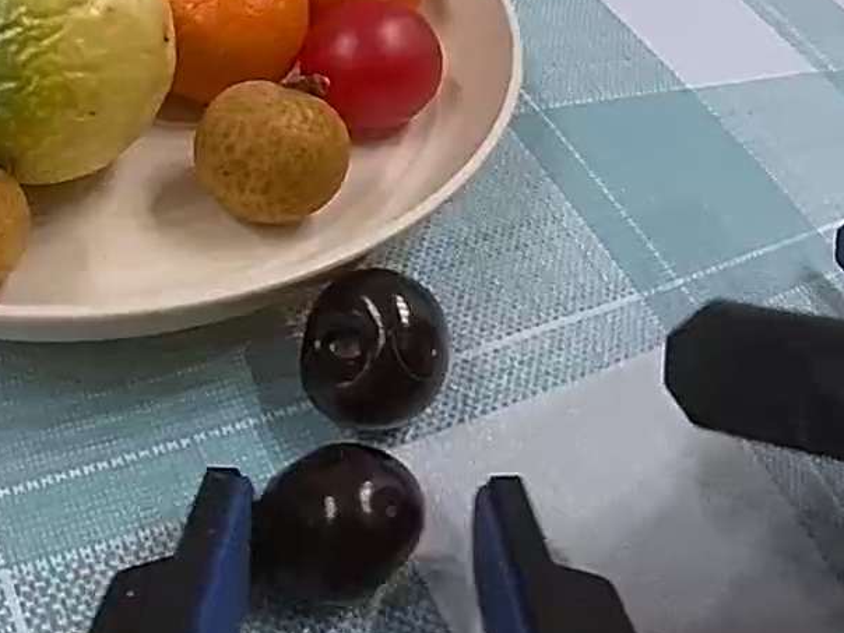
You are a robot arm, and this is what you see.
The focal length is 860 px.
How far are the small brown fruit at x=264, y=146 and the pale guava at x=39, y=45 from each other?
approx. 5.0 cm
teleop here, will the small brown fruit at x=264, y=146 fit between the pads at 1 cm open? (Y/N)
N
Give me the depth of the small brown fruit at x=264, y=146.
approx. 17.5 cm
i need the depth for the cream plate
approx. 18.5 cm
